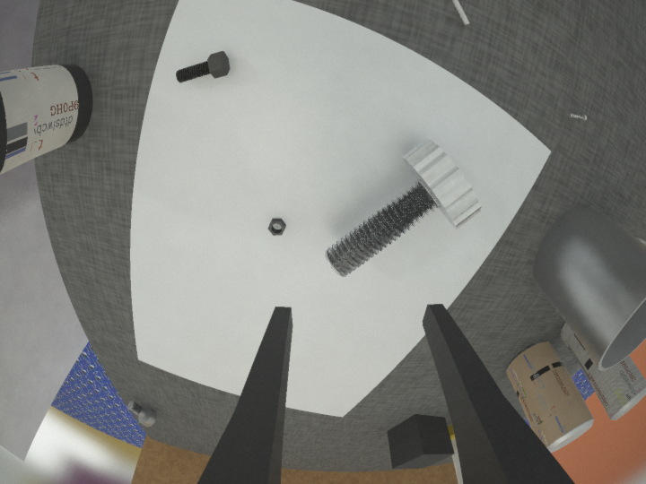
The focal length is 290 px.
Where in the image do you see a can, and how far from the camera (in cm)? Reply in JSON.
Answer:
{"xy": [548, 396], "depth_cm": 19.7}

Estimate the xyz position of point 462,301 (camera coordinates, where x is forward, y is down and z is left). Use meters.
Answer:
(0.216, 0.049, -0.116)

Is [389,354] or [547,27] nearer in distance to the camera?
[547,27]

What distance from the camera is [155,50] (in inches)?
4.78

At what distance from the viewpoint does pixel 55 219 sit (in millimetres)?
174

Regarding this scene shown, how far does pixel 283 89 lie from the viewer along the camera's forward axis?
13.9cm

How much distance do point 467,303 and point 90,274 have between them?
33.6 cm

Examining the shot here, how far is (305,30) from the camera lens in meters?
0.122

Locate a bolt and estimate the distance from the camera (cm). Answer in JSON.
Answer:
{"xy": [409, 208], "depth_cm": 14.1}

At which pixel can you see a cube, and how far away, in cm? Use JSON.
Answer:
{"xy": [419, 442], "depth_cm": 28.3}

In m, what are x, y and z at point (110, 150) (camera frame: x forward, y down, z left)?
(0.150, -0.062, 0.143)

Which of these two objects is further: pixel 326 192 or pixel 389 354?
pixel 389 354

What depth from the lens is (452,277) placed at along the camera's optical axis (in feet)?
0.664

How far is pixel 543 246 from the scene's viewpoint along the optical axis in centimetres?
18.5

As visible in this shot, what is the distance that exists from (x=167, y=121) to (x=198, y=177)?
0.041 meters

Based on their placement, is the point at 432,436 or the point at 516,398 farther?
the point at 516,398

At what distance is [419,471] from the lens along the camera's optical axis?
1.552ft

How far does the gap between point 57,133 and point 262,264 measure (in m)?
0.165

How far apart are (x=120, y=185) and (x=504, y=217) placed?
271 mm

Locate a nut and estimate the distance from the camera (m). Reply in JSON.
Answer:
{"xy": [274, 229], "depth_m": 0.179}

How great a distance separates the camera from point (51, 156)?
14.7 cm
